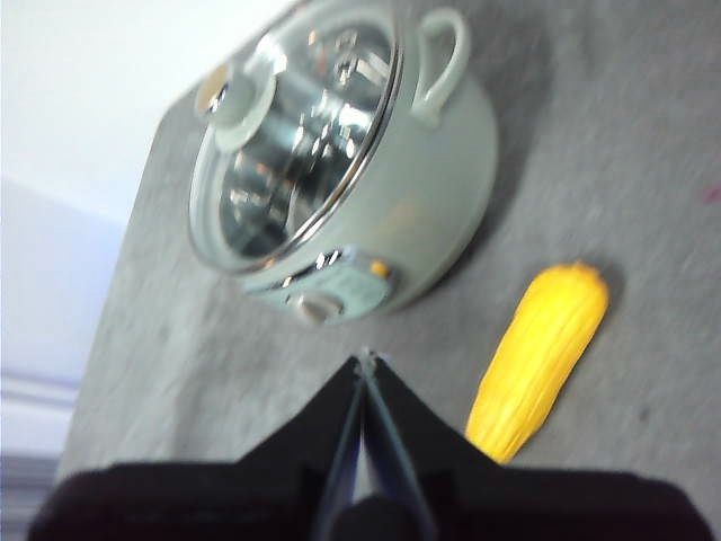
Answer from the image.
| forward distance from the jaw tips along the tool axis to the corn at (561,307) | 16 cm |
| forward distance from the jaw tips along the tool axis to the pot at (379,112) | 20 cm |
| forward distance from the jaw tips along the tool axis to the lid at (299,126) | 36 cm |
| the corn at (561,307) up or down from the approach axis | Down |
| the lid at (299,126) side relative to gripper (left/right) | Left |
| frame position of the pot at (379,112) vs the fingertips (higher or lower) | Higher |
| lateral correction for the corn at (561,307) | 11 cm to the right |
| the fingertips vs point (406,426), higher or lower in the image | Higher |
